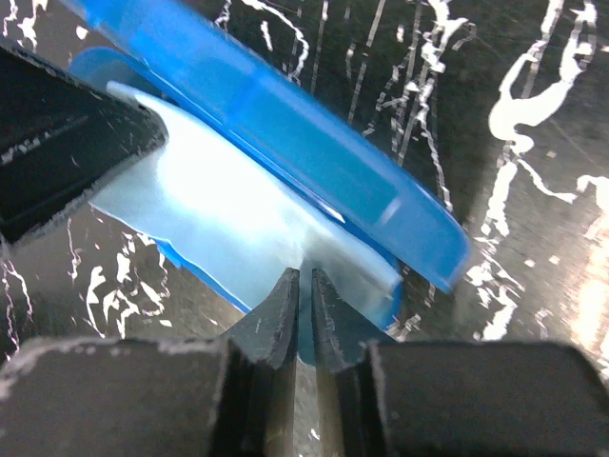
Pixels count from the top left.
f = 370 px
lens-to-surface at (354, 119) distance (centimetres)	14.5
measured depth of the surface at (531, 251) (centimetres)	13.7
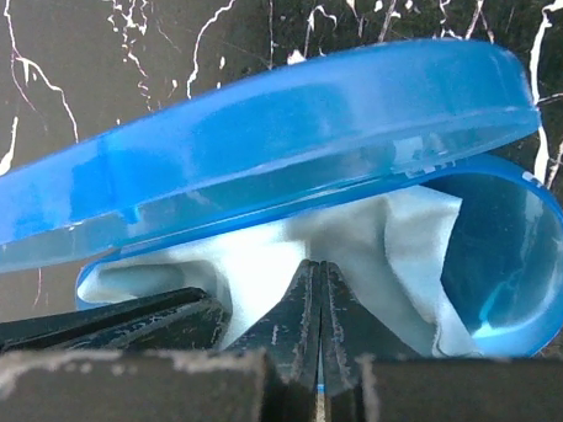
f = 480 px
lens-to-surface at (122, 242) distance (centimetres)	15.0
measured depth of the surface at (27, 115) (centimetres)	20.3
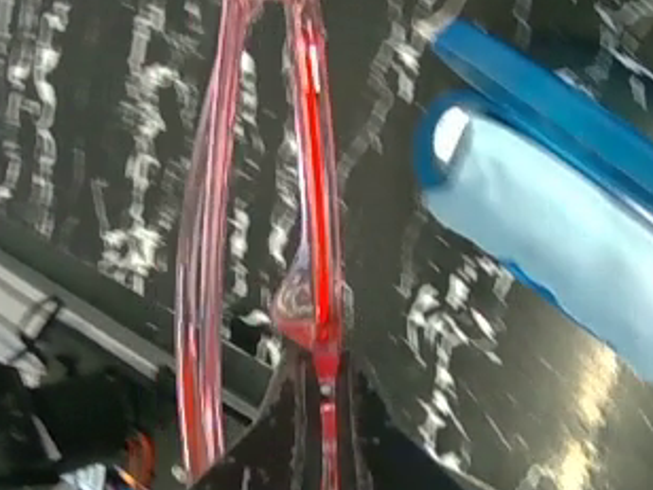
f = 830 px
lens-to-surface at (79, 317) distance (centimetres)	59.0
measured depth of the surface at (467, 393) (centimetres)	8.8
